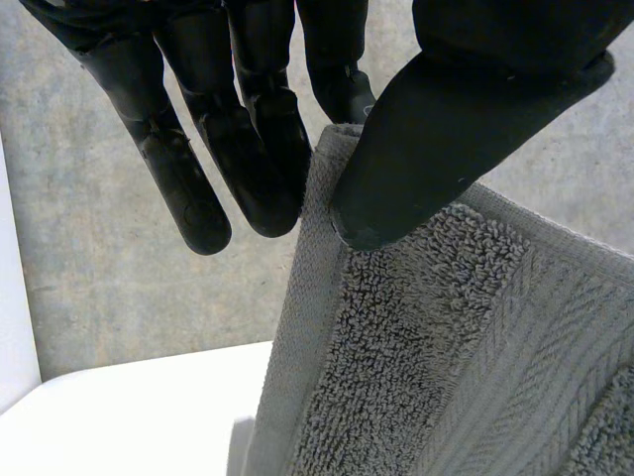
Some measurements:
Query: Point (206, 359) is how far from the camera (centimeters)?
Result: 60.7 cm.
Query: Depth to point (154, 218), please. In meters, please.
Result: 0.620 m.
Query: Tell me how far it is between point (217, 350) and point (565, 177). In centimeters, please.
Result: 71.7 cm.
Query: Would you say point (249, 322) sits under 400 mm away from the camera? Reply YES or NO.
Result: NO.
